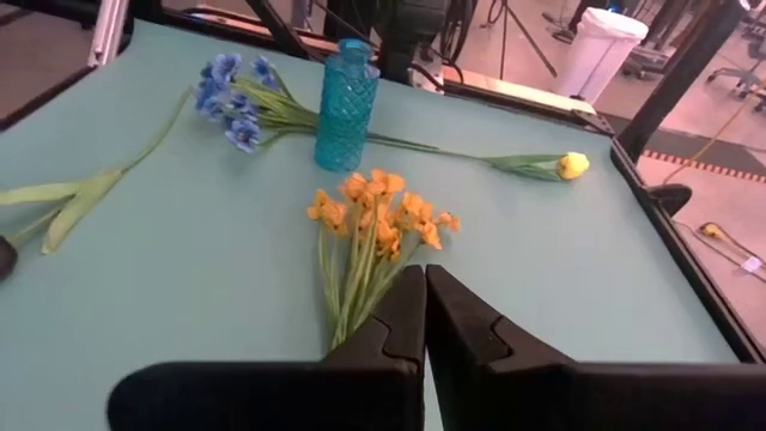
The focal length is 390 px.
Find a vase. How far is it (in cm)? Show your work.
Location: (352, 76)
Endpoints: (339, 172), (355, 40)
Size in the image = √((355 - 339)² + (172 - 40)²) = 133 px
Physical size ≈ 13.7 cm
Distance = focal length × physical size / size in the image = 390 × 13.7 / 133 = 40.2 cm
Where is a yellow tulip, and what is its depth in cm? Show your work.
Location: (572, 165)
Endpoints: (559, 175), (585, 156)
Size in the image = √((585 - 559)² + (175 - 156)²) = 32 px
Physical size ≈ 4.5 cm
Distance = focal length × physical size / size in the image = 390 × 4.5 / 32 = 54.8 cm
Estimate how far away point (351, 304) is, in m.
0.306
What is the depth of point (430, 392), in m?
0.282
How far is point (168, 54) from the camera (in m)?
0.516
